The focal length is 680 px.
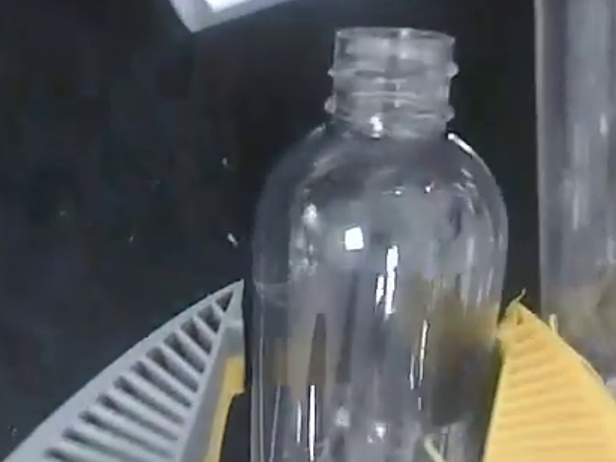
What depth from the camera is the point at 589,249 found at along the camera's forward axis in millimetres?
143

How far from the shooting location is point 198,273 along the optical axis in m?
0.142

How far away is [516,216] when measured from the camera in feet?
0.460

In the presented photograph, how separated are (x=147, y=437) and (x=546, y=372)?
60mm

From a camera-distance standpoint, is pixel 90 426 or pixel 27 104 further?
pixel 27 104

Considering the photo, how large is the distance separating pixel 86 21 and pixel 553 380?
101mm

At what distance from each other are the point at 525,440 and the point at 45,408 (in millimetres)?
104

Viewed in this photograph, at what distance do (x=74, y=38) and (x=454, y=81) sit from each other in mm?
72

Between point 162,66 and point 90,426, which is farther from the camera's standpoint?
point 162,66

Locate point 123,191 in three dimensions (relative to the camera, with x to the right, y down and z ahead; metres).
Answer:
(-0.037, -0.008, 0.136)

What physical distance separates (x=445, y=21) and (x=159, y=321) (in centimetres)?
8.4

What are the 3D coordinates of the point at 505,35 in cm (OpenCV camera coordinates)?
(3.8, -3.7, 12.8)

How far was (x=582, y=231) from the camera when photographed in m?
0.142

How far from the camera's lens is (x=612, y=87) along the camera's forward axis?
0.132 meters

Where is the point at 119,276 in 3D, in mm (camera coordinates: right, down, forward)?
(-39, 9, 142)

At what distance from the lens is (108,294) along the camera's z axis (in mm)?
143

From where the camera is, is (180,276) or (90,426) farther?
(180,276)

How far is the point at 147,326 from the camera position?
146mm

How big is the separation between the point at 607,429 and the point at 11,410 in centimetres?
12.0

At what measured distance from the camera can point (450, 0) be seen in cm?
12.5

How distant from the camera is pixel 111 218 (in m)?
0.137
